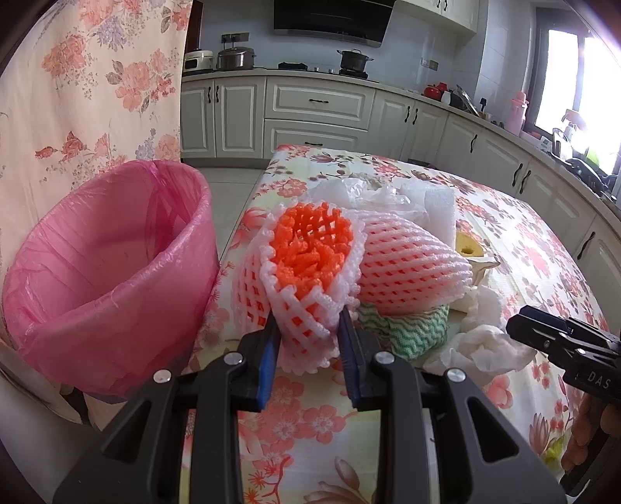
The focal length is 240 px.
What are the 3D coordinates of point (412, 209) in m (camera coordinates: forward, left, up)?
(0.202, -0.095, 0.042)

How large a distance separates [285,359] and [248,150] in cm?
177.3

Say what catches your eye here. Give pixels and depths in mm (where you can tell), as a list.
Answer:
- floral bench (516, 240)
- pink-lined bin (104, 267): 246 mm
- pink-and-orange foam fruit net (299, 279)

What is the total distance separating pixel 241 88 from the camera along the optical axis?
1294mm

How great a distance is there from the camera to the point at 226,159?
5.471ft

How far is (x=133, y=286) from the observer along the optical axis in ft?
0.34

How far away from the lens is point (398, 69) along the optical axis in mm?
1495

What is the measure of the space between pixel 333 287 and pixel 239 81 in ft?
5.67

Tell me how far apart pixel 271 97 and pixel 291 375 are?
65.80 inches

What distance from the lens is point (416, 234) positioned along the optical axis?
152mm

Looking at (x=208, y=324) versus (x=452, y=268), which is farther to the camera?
(x=208, y=324)

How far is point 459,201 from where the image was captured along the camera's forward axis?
395 millimetres

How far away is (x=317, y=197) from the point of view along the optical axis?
0.23 m

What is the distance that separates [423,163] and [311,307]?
1.82m

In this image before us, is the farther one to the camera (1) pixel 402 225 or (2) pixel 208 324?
(2) pixel 208 324

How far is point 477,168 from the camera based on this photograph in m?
1.08

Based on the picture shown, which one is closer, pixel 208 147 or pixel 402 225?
pixel 402 225

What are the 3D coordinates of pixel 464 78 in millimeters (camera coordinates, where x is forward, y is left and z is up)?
(1245, -1288, 1462)
